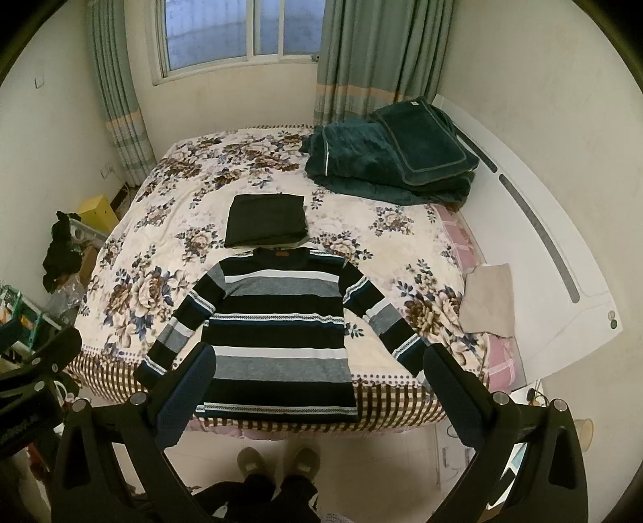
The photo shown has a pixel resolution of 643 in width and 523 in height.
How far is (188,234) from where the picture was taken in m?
0.918

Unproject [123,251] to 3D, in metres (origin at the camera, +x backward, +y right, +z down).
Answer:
(-0.863, -0.903, -0.097)

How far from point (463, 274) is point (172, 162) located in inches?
67.30

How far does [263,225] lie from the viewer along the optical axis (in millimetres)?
853

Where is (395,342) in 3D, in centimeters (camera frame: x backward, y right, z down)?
(-71.0, 22.6, 21.3)

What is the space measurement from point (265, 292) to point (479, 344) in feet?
2.491

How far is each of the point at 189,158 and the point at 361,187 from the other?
3.477 feet

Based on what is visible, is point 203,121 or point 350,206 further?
point 203,121

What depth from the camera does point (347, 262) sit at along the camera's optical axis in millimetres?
864

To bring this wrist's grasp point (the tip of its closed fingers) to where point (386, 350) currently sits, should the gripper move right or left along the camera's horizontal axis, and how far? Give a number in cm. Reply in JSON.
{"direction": "right", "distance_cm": 19.4}

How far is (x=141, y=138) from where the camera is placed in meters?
1.433

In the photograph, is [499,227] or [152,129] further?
[152,129]

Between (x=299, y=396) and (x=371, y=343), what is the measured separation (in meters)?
0.262

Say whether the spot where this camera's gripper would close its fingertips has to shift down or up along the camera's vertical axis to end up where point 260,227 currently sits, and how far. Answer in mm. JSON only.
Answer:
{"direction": "up", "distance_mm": 197}

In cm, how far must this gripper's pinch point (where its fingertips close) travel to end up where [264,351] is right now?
61.0

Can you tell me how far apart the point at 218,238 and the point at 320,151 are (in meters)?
0.590

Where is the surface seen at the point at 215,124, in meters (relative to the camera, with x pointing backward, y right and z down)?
(-1.574, -0.838, -1.173)

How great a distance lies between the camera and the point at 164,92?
4.145ft

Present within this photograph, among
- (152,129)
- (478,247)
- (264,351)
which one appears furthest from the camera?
(152,129)

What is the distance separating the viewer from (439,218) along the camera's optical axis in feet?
3.328

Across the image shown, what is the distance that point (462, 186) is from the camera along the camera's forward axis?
2.928ft

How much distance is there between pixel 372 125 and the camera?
40.58 inches

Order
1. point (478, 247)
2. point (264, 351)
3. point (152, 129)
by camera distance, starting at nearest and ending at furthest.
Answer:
point (264, 351), point (478, 247), point (152, 129)

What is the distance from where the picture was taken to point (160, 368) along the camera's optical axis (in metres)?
0.616

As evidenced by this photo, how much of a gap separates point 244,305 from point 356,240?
47.0cm

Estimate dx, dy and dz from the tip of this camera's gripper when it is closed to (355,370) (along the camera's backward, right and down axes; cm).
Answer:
(-53.5, 9.7, 24.4)

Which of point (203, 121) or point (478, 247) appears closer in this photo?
point (478, 247)
